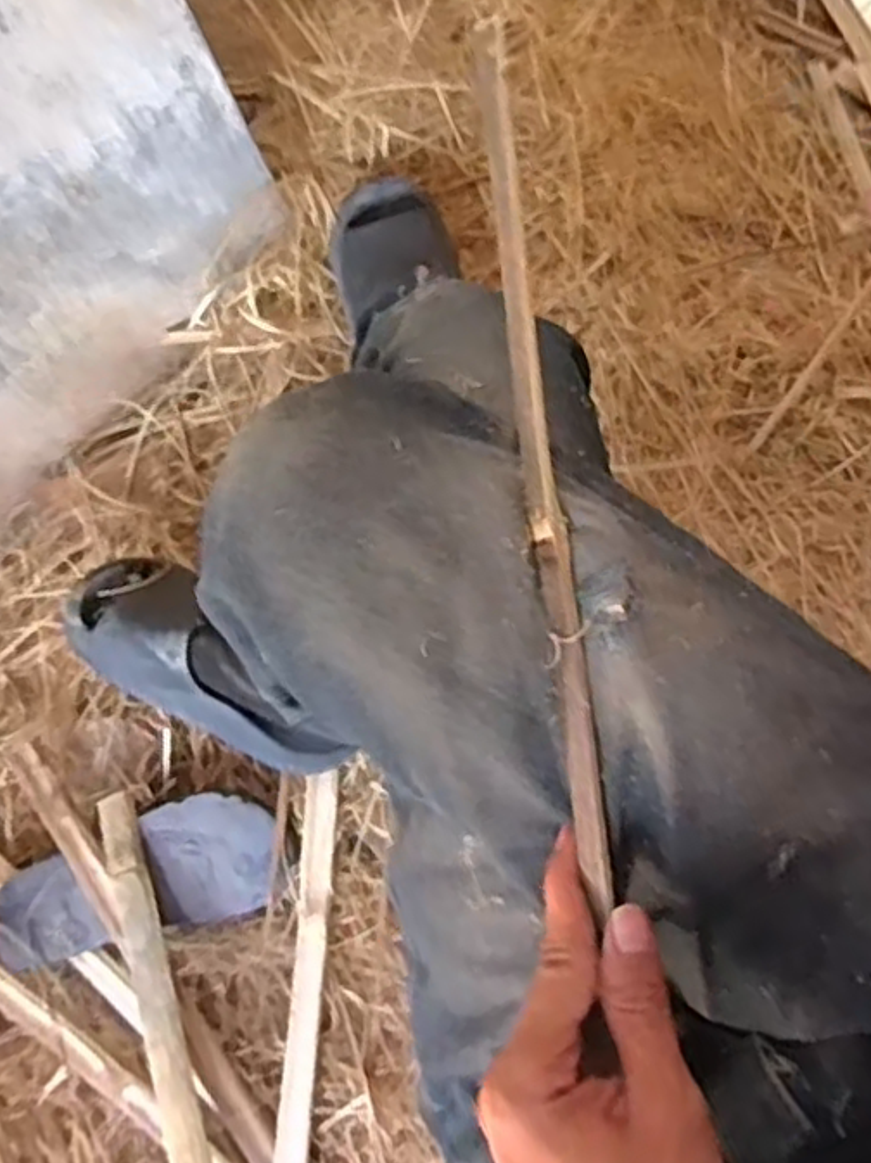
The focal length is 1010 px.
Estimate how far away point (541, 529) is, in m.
0.355
